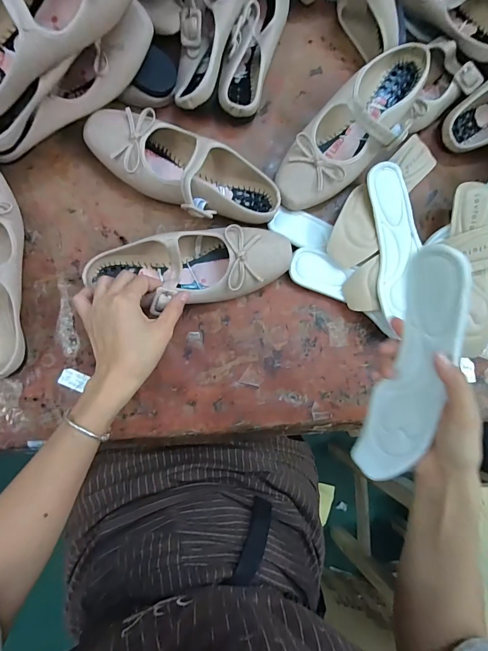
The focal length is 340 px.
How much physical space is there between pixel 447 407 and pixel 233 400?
0.231 m

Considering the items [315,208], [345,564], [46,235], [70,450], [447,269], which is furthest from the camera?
[345,564]

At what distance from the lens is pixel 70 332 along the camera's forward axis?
40.4 centimetres

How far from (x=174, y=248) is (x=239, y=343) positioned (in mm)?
141

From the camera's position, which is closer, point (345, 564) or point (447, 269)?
point (447, 269)

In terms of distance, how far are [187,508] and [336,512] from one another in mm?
894

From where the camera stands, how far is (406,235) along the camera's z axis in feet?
1.445

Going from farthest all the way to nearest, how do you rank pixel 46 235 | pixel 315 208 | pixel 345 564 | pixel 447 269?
pixel 345 564
pixel 315 208
pixel 46 235
pixel 447 269

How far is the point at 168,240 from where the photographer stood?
0.375 m

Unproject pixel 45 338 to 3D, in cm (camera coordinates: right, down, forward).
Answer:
(-23.5, 1.5, 39.8)

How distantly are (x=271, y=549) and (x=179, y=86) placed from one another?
1.880 feet

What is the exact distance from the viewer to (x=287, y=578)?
388mm

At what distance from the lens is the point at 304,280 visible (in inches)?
17.33

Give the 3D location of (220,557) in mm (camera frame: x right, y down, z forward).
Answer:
(-25, 249, 359)

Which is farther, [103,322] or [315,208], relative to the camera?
[315,208]

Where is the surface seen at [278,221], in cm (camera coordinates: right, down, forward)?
(4.7, -13.9, 44.7)

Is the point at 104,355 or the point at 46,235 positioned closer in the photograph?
the point at 104,355

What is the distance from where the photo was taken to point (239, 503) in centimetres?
42.8

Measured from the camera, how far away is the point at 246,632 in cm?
19.5

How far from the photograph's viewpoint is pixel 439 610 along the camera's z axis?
313 millimetres

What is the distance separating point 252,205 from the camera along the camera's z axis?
1.429ft

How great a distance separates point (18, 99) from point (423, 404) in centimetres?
49.6

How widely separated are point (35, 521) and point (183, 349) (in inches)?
8.50
